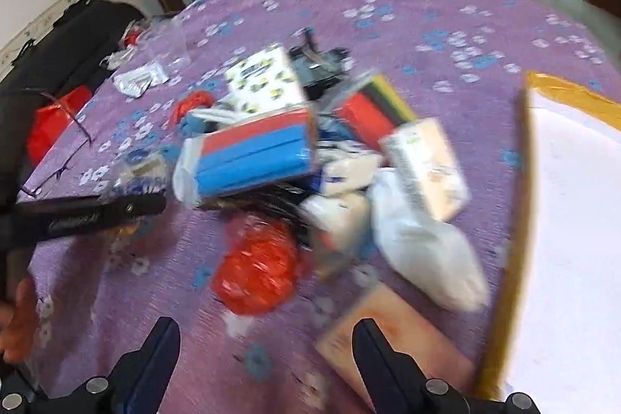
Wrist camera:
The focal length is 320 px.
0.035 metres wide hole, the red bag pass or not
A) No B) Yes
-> A
